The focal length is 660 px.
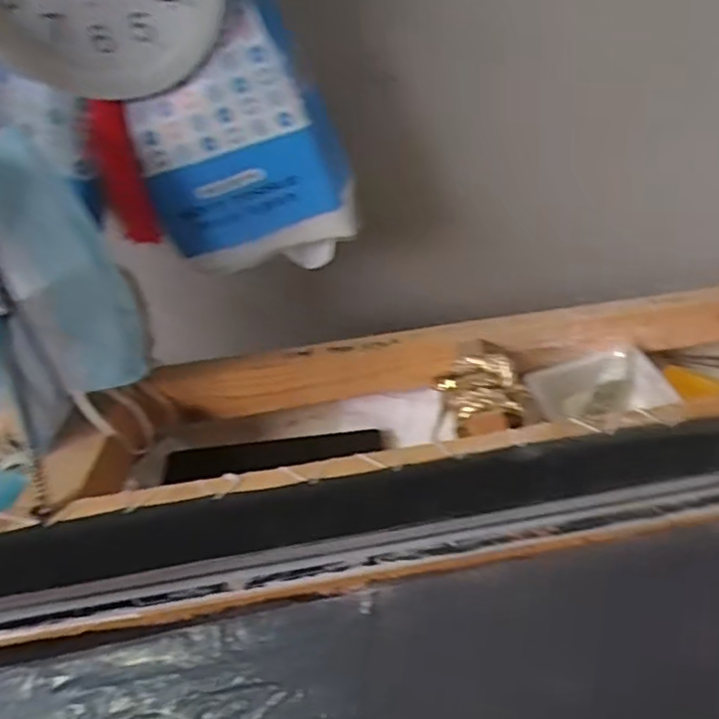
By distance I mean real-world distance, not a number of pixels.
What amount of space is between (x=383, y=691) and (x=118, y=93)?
0.409 m

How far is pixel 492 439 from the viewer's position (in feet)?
1.339

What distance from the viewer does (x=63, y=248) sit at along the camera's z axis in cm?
43.4

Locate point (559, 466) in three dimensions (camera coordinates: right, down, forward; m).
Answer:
(0.126, 0.067, 0.394)

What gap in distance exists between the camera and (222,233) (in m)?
0.510

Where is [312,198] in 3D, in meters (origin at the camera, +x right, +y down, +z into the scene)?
(-0.028, -0.113, 0.493)

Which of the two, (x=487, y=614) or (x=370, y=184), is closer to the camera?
(x=487, y=614)

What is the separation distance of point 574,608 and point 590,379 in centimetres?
18.8

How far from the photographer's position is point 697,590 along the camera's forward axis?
399 millimetres

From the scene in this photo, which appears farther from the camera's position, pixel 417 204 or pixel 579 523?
pixel 417 204

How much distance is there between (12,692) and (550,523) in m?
0.339

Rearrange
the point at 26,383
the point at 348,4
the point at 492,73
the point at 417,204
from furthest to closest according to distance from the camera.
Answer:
the point at 417,204, the point at 492,73, the point at 348,4, the point at 26,383

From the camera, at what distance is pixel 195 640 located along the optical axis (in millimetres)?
431

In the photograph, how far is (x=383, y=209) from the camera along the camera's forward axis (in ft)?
2.222

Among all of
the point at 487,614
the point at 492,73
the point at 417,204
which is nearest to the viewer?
the point at 487,614

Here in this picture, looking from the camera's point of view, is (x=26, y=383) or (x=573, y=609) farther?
(x=26, y=383)

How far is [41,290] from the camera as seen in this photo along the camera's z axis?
0.431 meters

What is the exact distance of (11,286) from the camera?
16.68 inches

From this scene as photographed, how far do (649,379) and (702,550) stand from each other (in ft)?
0.473

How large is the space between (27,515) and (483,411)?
0.276 m

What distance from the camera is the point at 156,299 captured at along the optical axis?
23.37 inches

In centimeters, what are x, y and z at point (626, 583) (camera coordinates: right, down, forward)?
(17.8, 15.0, 40.7)

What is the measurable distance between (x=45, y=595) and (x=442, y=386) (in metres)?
0.276
